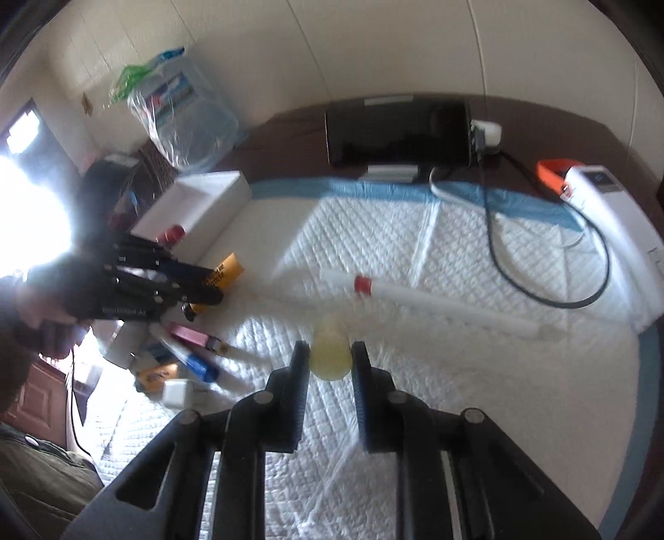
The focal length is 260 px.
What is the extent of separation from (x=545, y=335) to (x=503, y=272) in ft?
0.184

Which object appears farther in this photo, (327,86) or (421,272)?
(327,86)

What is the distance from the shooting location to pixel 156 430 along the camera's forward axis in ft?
0.557

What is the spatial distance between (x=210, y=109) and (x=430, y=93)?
615 mm

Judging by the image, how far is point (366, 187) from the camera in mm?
253

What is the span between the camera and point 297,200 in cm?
28.5

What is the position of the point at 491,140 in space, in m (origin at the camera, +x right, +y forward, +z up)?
(0.181, 0.215, 0.156)

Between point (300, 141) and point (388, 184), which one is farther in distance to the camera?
point (300, 141)

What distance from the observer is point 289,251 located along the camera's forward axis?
0.782ft

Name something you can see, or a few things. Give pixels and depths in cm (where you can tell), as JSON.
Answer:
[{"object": "pale yellow bottle", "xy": [329, 353], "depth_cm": 11.8}, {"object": "white power bank", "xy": [601, 195]}]

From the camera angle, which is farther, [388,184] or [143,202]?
[143,202]

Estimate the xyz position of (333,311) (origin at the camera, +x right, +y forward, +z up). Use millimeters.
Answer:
(2, 185, -24)

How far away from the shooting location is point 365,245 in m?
0.211

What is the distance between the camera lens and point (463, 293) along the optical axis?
15.8cm

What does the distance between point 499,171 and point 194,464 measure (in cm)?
31.1

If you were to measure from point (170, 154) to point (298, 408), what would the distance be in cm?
86.3

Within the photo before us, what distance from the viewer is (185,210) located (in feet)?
1.332

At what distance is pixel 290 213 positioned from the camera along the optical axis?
27.5 centimetres
